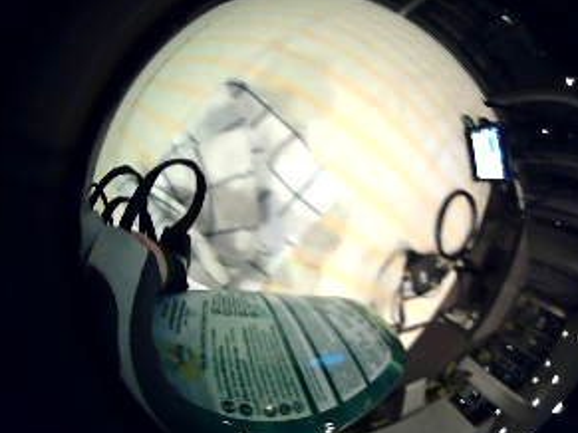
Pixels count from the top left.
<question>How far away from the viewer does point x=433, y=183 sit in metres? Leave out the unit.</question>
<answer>0.192</answer>
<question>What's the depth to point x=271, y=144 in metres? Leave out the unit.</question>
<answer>0.185</answer>
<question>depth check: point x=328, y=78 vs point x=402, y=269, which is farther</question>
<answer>point x=402, y=269</answer>
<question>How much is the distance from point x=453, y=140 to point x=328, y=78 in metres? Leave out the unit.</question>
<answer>0.266</answer>
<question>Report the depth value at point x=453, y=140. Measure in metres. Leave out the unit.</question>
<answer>0.175</answer>
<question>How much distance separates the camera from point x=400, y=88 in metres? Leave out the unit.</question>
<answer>0.169</answer>
